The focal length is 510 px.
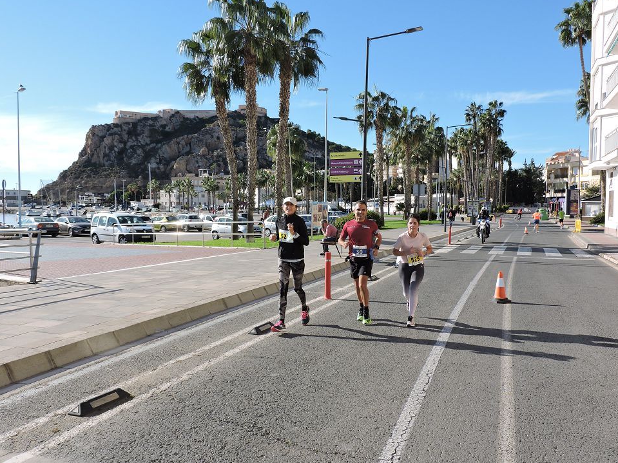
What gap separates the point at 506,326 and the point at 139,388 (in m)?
5.04

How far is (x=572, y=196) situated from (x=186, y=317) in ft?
189

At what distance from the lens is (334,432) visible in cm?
372

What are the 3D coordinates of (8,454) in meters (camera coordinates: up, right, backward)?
(-1.52, -2.04, -3.47)

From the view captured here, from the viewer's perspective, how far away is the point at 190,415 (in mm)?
4081

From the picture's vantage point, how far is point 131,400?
4.44m

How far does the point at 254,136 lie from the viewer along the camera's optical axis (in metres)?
26.3

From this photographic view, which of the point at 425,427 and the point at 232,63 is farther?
the point at 232,63

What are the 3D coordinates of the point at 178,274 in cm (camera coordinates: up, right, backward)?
(-103, -315, -1234)

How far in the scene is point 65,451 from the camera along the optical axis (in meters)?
3.49

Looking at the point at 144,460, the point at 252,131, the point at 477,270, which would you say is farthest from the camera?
the point at 252,131

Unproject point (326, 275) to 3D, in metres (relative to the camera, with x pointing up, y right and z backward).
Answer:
(-0.82, 0.32, -9.44)

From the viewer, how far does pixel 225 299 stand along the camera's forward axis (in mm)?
8925

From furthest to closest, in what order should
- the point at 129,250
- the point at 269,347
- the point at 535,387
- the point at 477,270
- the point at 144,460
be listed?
the point at 129,250 → the point at 477,270 → the point at 269,347 → the point at 535,387 → the point at 144,460

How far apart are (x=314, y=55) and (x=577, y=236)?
63.1ft

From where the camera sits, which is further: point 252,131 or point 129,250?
point 252,131

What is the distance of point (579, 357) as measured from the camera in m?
5.68

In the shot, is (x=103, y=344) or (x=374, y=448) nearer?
(x=374, y=448)

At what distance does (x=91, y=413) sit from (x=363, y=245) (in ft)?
14.6

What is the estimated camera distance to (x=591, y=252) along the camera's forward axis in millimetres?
20564

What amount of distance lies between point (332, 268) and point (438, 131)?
179 ft

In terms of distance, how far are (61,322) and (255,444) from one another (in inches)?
179

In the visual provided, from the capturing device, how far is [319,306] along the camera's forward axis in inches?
350
